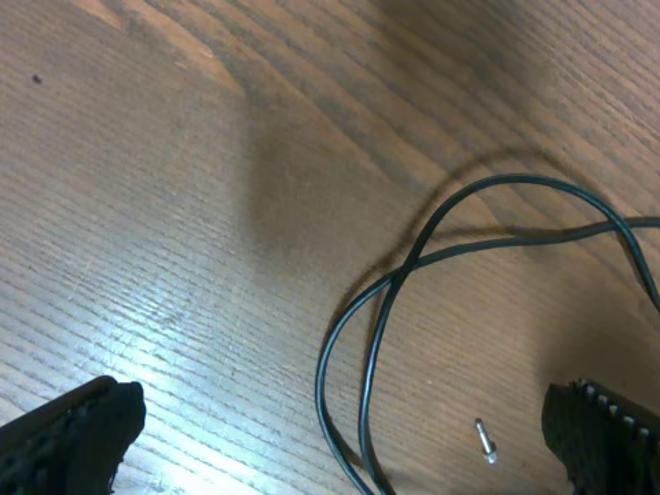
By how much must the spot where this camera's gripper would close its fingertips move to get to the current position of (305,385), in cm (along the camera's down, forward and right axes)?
(3.5, 12.7, -1.4)

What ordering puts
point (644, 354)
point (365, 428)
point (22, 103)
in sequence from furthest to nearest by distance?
point (644, 354)
point (365, 428)
point (22, 103)

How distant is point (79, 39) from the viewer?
0.648ft

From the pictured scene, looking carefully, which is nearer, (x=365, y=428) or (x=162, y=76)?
(x=162, y=76)

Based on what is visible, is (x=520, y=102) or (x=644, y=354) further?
(x=644, y=354)

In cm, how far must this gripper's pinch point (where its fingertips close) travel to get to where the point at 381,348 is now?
13.4

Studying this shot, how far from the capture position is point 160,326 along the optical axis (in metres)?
0.21

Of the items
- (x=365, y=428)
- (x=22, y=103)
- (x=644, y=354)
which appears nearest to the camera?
(x=22, y=103)

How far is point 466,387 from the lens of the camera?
234 millimetres

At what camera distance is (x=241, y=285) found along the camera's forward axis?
21.5 cm

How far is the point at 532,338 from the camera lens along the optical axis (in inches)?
9.36

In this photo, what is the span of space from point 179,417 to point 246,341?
0.05 metres

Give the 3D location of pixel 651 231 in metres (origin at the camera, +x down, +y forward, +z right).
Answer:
(-0.009, 0.243, 0.181)

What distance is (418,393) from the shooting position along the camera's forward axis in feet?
0.76

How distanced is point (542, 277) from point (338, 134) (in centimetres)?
13.2

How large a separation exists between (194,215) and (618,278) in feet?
0.75

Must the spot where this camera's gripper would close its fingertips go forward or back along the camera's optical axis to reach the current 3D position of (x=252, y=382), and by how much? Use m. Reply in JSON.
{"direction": "forward", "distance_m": 0.124}

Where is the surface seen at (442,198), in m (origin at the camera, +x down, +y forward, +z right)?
(-0.025, 0.225, 0.057)

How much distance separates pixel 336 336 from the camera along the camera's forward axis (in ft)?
0.73

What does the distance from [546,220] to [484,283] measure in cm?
4.8

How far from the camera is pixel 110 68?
20.0 cm

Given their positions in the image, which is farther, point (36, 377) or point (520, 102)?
point (520, 102)

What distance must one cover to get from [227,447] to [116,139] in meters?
0.15

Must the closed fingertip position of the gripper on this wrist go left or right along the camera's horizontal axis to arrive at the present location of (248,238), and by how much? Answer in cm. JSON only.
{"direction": "left", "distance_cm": 4.1}

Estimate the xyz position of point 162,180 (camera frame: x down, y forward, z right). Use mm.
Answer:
(-30, 206, -76)

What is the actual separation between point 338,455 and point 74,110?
0.20 m

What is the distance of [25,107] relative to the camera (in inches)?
7.74
